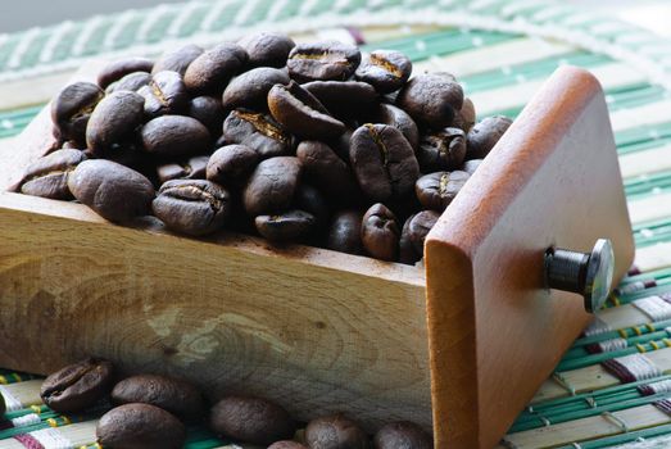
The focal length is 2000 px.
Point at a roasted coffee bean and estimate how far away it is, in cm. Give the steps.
Pixel: (161, 394)
Endpoints: (114, 385), (204, 403)
Apparent size = sqrt((204 - 114)**2 + (403 - 385)**2) = 92 px
Real size ~ 1.2 cm
Depth = focal length * real size / apparent size = 2000 * 1.2 / 92 = 26.1 cm
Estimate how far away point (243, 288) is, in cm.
26.7
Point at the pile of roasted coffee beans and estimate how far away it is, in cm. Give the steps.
Pixel: (268, 145)
Endpoints: (57, 134), (488, 149)
Apparent size = sqrt((488 - 57)**2 + (149 - 134)**2) = 431 px
Real size ~ 5.9 cm
Depth = focal length * real size / apparent size = 2000 * 5.9 / 431 = 27.4 cm
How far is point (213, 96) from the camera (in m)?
0.282
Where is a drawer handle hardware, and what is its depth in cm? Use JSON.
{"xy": [583, 272], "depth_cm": 26.1}
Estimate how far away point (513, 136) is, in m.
0.262
